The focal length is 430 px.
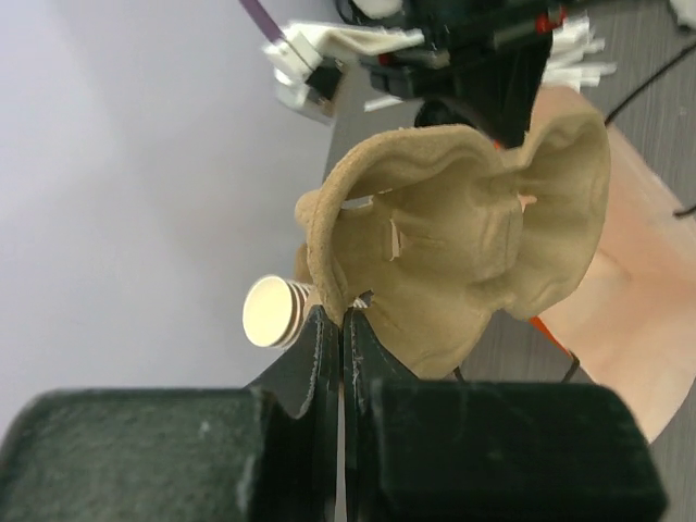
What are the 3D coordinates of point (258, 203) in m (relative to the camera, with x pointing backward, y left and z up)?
(-0.796, 0.169, 0.111)

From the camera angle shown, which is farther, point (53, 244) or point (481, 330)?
point (53, 244)

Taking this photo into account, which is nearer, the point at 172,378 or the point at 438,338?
the point at 438,338

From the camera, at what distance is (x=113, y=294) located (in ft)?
2.034

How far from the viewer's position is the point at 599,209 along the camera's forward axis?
24.7 centimetres

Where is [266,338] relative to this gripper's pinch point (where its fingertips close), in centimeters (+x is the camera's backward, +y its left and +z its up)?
(-37.3, 9.7, -7.4)

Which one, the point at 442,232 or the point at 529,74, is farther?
the point at 529,74

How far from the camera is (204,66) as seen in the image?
0.696 m

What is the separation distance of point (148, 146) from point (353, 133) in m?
0.405

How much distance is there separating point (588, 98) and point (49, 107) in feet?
2.365

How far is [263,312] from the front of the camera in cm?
53.3

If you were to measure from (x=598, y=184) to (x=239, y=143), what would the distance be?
64.0cm

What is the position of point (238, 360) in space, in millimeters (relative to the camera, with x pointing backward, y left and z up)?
(-791, 205, -180)

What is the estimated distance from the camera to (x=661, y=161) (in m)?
0.511

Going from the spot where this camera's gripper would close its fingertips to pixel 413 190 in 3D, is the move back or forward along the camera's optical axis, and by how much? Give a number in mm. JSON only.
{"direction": "forward", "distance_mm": 39}

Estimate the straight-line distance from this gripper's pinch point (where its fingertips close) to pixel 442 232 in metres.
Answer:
0.074

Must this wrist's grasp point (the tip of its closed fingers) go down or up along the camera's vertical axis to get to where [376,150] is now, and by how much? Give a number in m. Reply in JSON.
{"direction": "up", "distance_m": 0.053}

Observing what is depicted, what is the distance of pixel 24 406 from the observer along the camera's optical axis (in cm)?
55.0

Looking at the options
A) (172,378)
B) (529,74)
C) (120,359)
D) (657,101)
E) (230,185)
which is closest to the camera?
(529,74)

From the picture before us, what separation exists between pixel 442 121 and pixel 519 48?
45.0 centimetres

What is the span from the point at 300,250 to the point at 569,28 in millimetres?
526

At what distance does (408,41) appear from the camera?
0.719ft

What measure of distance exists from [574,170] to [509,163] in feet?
0.251

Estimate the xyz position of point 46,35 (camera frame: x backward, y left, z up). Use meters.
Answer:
(-0.537, 0.385, 0.290)

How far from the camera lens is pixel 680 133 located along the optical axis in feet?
1.659

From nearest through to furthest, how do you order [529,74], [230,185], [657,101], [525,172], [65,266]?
[525,172], [529,74], [657,101], [65,266], [230,185]

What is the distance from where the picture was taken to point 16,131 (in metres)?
0.522
